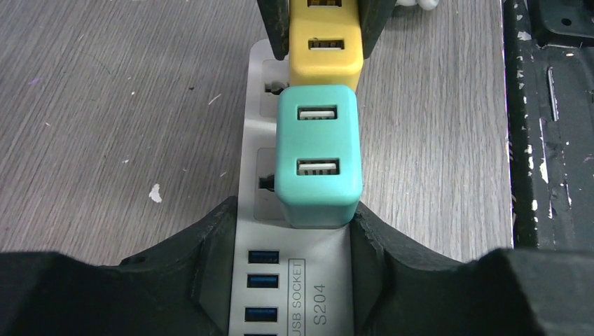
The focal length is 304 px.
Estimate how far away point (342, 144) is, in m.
0.09
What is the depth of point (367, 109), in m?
0.18
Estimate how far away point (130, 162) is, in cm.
16.9
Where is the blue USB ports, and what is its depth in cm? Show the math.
Pixel: (263, 281)
Opposite edges: (247, 281), (277, 281)
Apparent span = 277 − 247 = 30 px
Real span ≈ 1.2 cm
Depth = focal length × real span ÷ apparent span = 304 × 1.2 ÷ 30 = 12.2 cm
